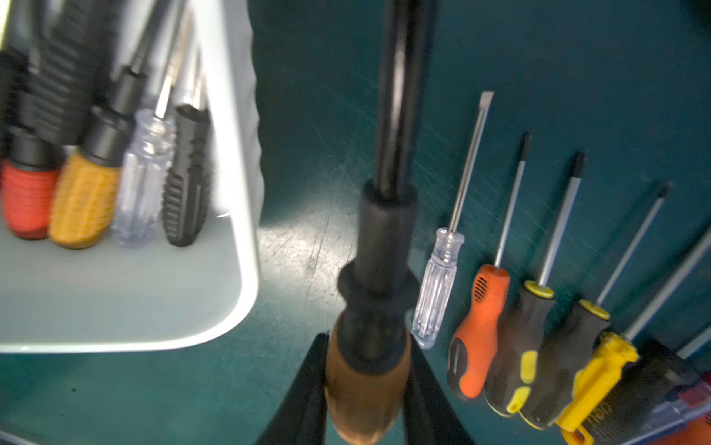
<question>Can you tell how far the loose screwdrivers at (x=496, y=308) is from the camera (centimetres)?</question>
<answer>about 14.2 centimetres</answer>
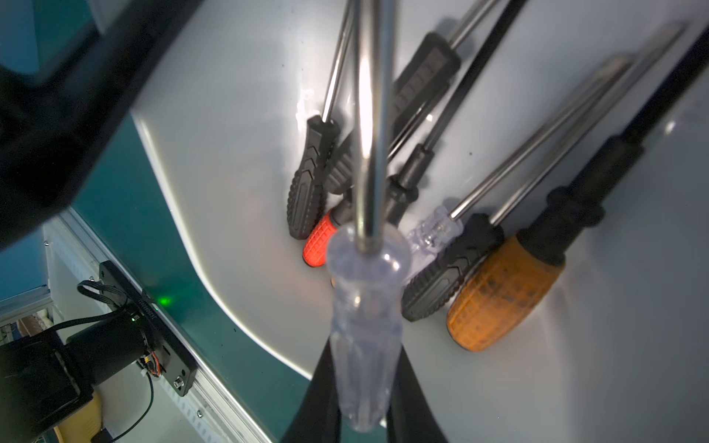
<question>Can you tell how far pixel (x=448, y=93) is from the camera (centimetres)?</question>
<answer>about 10.8 centimetres</answer>
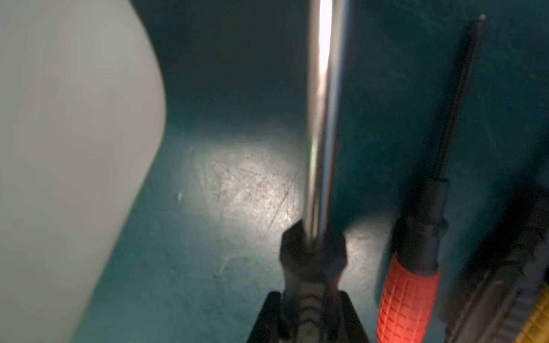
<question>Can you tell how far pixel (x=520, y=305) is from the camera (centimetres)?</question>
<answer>about 8.0 centimetres</answer>
